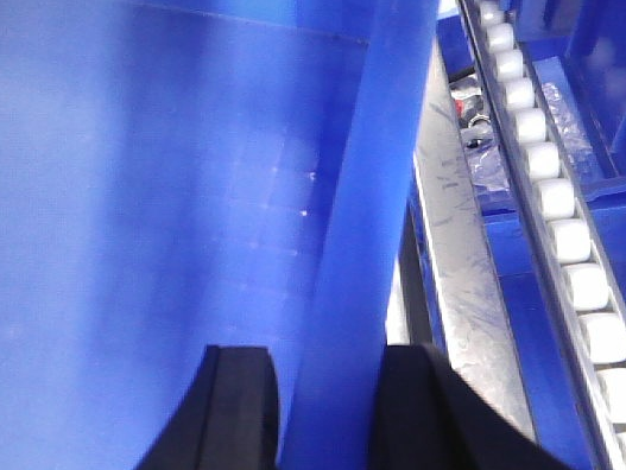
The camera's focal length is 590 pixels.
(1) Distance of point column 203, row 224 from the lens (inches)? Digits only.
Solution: 11.4
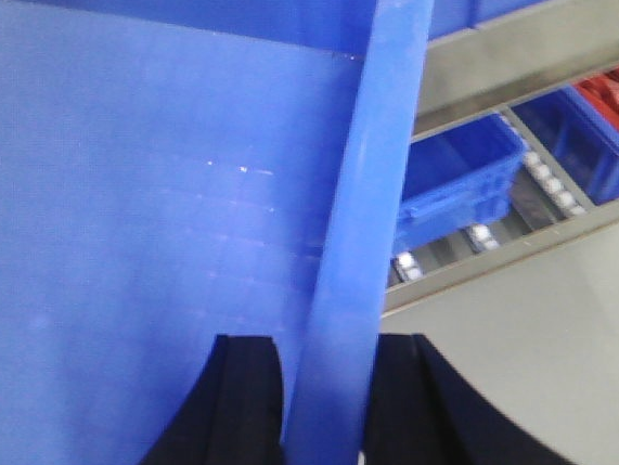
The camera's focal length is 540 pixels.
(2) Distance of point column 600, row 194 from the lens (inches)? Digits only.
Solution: 38.3
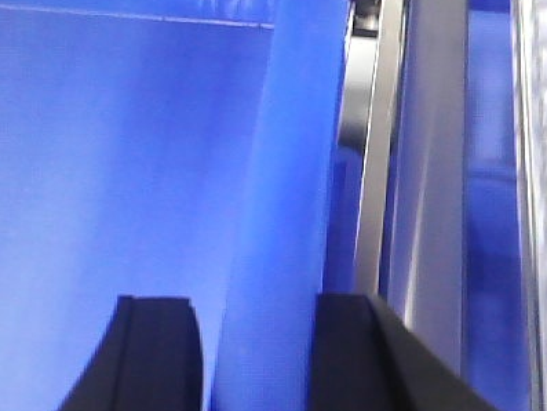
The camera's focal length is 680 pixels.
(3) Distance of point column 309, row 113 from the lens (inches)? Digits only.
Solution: 5.3
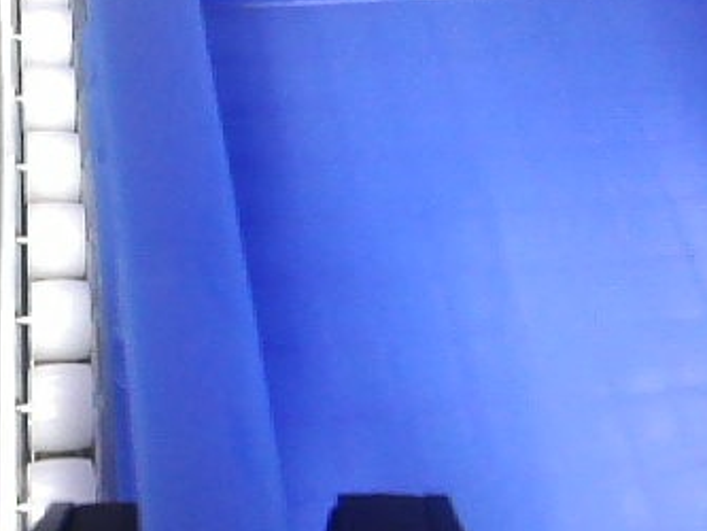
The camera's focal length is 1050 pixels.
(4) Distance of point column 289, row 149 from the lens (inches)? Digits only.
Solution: 13.4
